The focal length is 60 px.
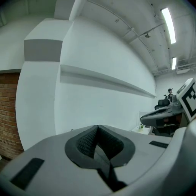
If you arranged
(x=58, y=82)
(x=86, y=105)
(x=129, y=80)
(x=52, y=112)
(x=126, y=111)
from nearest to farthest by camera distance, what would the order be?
(x=52, y=112)
(x=58, y=82)
(x=86, y=105)
(x=129, y=80)
(x=126, y=111)

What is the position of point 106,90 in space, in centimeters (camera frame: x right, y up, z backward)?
(14.1, 12.8, -97.3)

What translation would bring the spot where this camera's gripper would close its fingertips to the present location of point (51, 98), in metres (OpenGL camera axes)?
(-0.420, 0.047, -0.321)

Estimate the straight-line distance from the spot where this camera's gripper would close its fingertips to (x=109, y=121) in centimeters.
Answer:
96.4

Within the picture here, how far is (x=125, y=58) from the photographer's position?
1.18 meters

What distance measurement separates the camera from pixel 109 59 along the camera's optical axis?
0.87 metres

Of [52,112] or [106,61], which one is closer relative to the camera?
[52,112]

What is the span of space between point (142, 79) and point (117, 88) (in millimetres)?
1325

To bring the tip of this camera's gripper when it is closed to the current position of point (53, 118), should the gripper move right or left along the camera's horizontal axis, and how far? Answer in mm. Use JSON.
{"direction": "left", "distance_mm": 409}

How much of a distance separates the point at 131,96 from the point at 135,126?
0.92 m

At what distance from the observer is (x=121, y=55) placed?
3.654 ft

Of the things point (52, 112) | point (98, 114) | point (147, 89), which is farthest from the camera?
point (147, 89)

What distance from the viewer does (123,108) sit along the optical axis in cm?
118.6

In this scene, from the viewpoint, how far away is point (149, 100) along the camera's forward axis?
8.461ft

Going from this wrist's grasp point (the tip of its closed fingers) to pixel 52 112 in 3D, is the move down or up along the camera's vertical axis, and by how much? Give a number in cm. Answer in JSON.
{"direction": "down", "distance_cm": 8.1}

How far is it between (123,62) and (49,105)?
4.845 ft

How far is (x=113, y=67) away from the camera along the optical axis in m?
0.89

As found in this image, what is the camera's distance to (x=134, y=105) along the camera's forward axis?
1.47 metres

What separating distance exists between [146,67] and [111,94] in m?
3.34

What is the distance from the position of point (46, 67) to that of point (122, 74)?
114.0cm

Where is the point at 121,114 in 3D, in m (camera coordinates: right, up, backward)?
(0.510, -0.356, -1.157)

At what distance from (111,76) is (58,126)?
3.197 ft

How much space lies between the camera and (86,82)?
792mm

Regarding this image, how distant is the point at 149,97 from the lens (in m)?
2.57

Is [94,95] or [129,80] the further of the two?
[129,80]

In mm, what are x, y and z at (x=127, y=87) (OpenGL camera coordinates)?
(744, 273, -1345)

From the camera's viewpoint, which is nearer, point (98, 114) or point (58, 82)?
point (58, 82)
